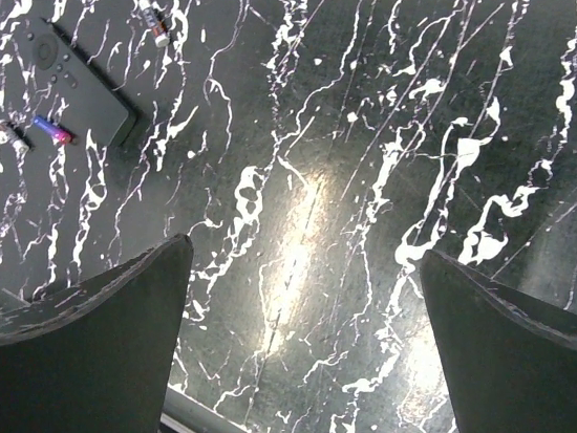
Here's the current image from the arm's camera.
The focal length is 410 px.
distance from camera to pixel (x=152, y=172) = 355mm
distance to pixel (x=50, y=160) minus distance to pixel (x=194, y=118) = 68mm
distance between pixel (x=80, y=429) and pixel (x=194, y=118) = 284mm
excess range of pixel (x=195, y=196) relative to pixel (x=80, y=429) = 257mm
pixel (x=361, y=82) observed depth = 280mm
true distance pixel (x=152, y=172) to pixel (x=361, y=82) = 190mm
